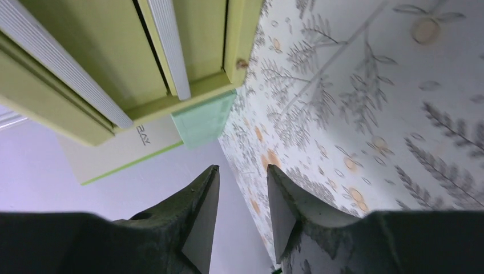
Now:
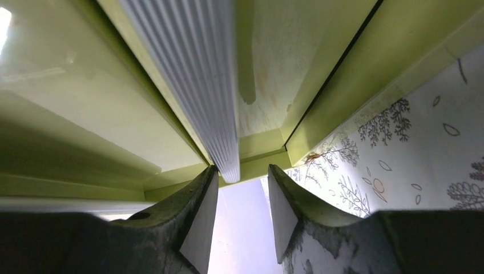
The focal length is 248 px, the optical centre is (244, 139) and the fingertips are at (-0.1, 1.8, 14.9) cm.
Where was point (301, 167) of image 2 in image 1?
[241, 87]
